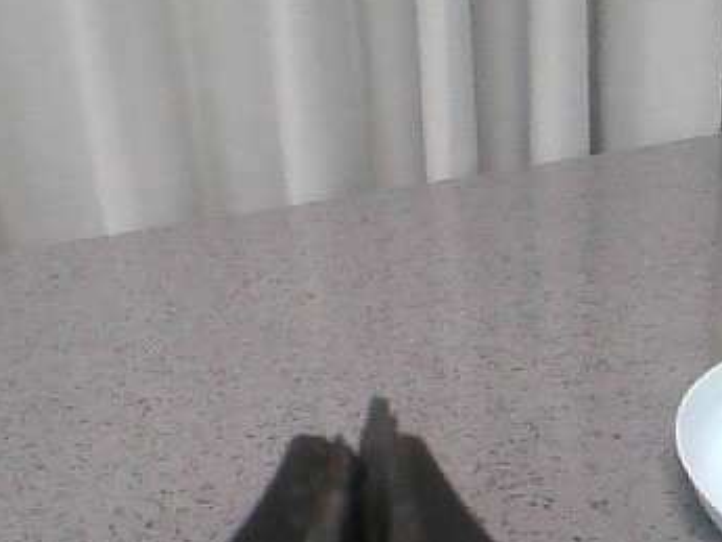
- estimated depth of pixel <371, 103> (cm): 76.7
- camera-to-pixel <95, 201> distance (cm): 73.0
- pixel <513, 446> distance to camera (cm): 44.3
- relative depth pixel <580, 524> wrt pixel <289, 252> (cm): -28.6
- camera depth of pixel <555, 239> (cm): 65.2
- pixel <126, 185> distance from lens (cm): 72.4
